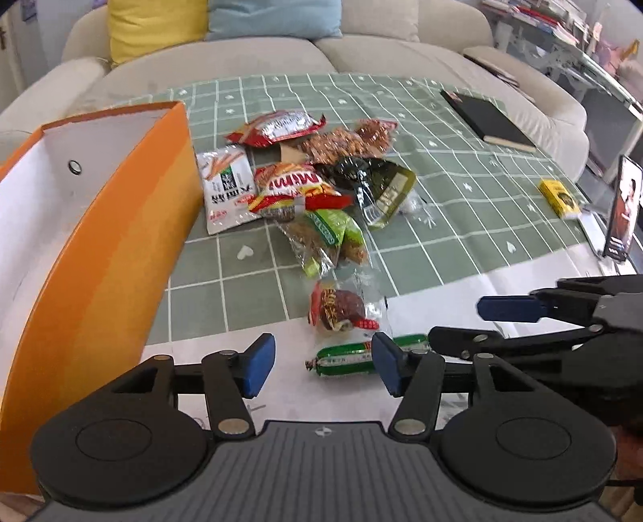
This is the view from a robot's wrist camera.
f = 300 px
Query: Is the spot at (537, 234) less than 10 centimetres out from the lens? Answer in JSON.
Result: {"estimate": false}
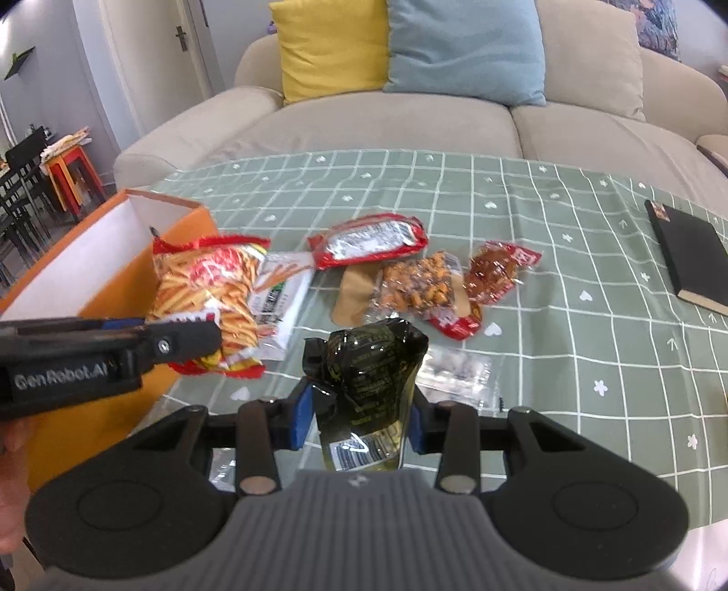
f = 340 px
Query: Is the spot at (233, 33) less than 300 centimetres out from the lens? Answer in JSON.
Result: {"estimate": true}
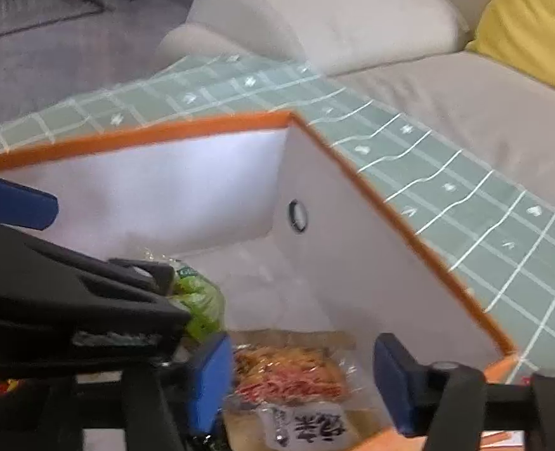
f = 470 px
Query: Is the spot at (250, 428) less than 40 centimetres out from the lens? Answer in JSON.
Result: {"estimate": true}
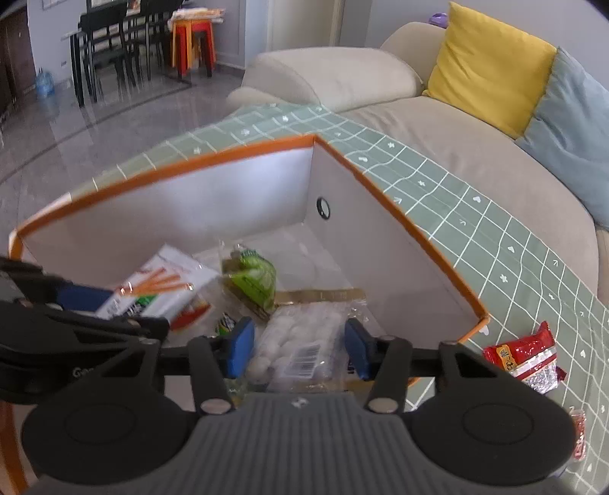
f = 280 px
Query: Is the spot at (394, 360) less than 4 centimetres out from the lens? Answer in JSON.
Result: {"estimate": false}
